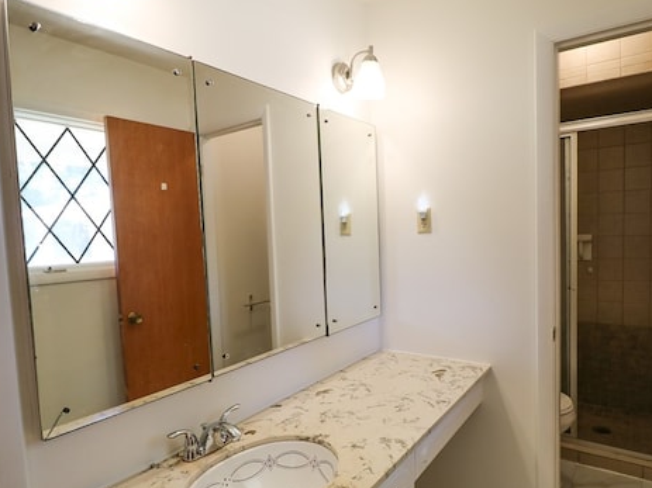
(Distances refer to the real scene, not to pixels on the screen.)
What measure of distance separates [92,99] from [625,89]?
2847 millimetres

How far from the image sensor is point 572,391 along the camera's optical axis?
2.47 meters

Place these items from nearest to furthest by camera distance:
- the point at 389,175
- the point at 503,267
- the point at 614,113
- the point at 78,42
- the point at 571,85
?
1. the point at 78,42
2. the point at 503,267
3. the point at 389,175
4. the point at 571,85
5. the point at 614,113

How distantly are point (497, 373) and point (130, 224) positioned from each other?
1.54m

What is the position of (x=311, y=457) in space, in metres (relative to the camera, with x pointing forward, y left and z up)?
(1.23, 0.04, -0.64)

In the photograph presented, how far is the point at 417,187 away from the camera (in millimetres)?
1969

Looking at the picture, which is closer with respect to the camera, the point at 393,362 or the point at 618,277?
the point at 393,362

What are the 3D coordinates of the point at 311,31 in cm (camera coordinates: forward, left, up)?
(177, 5, 86)

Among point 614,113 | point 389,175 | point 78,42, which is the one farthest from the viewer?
point 614,113

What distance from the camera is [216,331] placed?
1.36 metres

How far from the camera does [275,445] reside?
126cm

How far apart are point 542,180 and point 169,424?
157 cm

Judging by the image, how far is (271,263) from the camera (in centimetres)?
162

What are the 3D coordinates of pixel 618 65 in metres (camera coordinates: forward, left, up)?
(2.27, -1.62, 0.98)

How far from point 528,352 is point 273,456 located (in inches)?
44.0

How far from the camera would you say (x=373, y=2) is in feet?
6.79

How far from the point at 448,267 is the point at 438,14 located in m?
1.12

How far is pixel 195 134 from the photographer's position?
1.33 metres

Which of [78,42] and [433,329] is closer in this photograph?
[78,42]

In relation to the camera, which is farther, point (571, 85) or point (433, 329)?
point (571, 85)

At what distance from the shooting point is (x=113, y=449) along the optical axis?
1085 mm

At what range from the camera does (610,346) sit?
3.03 m

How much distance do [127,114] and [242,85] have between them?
0.43 meters
